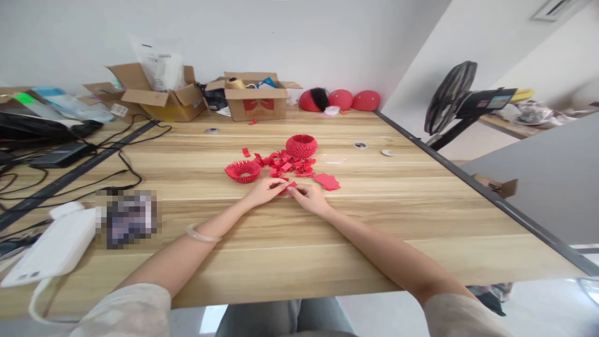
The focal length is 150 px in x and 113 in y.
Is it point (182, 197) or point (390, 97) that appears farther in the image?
point (390, 97)

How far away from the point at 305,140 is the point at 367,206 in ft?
0.990

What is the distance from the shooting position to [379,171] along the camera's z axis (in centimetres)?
47.4

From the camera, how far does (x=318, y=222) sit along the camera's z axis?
328 millimetres

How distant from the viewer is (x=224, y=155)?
1.629 ft

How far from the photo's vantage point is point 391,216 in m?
0.350

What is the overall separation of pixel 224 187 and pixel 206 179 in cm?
6.9

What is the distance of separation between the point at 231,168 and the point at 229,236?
8.70 inches

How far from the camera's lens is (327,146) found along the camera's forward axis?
1.906 feet

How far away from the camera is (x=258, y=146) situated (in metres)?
0.546

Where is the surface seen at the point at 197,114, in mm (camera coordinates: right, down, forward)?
(-494, -389, 746)

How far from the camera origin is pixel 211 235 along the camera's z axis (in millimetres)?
259

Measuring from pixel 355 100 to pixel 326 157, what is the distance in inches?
27.08

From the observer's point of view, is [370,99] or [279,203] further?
[370,99]

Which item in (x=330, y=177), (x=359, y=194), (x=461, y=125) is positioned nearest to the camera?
(x=359, y=194)

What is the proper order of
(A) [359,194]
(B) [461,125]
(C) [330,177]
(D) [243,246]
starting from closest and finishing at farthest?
(D) [243,246]
(A) [359,194]
(C) [330,177]
(B) [461,125]

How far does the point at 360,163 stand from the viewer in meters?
0.497

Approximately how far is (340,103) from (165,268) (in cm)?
108.3

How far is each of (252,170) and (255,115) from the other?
0.448m

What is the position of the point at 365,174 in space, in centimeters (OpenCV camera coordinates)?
(22.7, 1.3, 45.9)

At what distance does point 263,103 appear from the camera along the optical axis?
64.9 centimetres

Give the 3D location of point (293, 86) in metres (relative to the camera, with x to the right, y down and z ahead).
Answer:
(0.001, -0.508, 0.656)

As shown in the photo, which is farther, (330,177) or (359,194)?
(330,177)
